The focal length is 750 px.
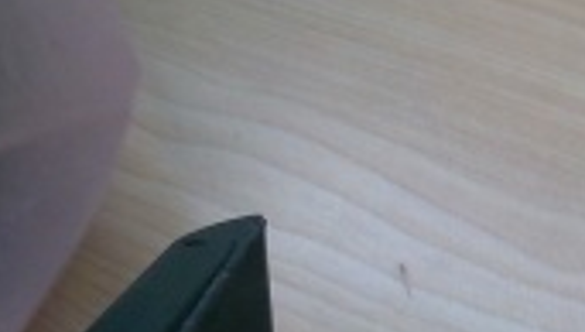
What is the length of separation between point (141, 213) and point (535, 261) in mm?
116

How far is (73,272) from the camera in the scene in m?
0.225

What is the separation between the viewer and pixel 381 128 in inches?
9.18

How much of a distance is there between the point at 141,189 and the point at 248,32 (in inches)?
2.87

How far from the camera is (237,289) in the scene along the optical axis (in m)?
0.091

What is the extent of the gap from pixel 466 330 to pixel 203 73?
13.4cm

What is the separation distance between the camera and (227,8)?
0.950ft

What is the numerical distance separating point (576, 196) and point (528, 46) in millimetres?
65

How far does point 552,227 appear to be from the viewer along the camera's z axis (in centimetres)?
19.5

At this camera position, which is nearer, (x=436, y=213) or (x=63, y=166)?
(x=436, y=213)

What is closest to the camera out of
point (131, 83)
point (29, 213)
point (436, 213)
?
point (436, 213)

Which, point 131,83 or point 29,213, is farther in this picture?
point 131,83

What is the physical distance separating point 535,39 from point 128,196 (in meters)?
0.140

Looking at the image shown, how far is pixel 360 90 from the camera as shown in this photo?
0.246m

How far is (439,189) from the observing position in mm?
213

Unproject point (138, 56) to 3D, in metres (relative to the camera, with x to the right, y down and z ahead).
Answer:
(-0.052, -0.038, 0.283)

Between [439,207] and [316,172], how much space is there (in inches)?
1.58

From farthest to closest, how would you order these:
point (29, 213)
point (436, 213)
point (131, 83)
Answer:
1. point (131, 83)
2. point (29, 213)
3. point (436, 213)

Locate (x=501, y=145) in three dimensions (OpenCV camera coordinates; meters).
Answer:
(0.063, -0.006, 0.218)

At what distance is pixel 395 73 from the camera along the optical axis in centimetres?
24.8

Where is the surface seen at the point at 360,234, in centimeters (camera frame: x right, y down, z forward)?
(2.0, 1.9, 20.9)

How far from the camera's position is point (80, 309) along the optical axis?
0.709 feet
